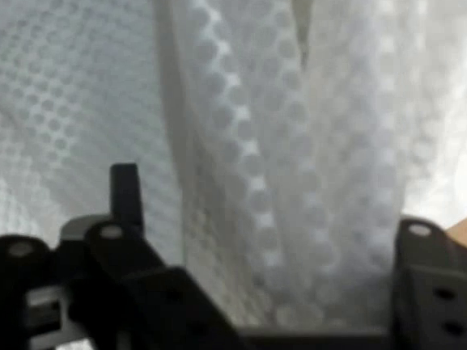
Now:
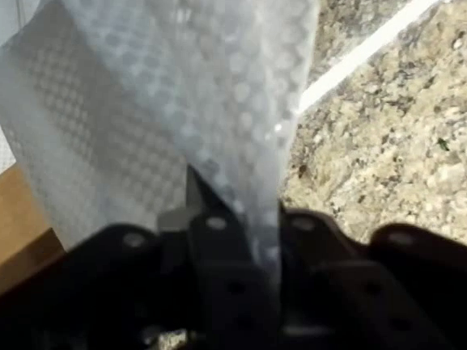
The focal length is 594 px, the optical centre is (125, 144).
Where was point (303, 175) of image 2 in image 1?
out of view
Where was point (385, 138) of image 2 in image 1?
out of view
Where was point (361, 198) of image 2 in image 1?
out of view
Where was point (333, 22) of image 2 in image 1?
out of view
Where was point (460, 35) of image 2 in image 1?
out of view
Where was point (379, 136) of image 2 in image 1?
out of view
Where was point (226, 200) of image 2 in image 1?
on the gripper
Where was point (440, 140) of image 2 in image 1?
out of view
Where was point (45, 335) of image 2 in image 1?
on the gripper
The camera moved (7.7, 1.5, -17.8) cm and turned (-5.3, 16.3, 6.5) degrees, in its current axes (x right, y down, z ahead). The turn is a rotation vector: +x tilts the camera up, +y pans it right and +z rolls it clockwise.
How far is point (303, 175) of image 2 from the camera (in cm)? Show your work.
In image 1: out of view, so can't triangulate
Depth by eye ≈ 54.7 cm
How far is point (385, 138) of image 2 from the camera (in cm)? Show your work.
In image 1: out of view, so can't triangulate
Depth by eye ≈ 55.0 cm
